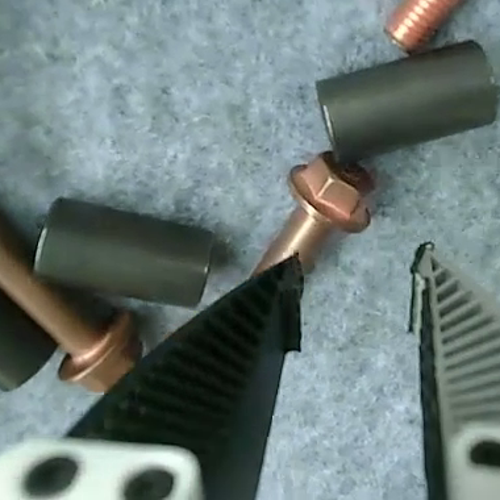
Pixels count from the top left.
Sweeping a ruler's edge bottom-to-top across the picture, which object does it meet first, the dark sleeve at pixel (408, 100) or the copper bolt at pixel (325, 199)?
The copper bolt
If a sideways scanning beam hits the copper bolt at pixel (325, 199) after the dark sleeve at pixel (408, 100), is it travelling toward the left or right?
Left
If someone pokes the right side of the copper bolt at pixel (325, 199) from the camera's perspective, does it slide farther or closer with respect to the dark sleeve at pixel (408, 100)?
Farther
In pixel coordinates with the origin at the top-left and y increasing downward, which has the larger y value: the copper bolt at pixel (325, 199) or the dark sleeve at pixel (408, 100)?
The copper bolt
